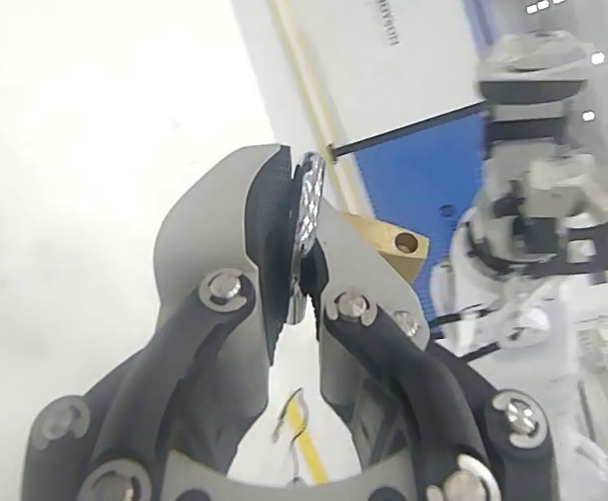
Q: What's the straight distance from point column 279, row 66 over to point column 212, row 126? Measure in feet. Number only.
A: 8.0
Q: What's the straight distance from point column 224, row 84 over to point column 11, row 242? Measure in feet. Number only.
A: 1.1
Q: What's the straight distance from point column 451, row 3 over to point column 454, row 63? Measure in feet. Number only.
A: 1.1
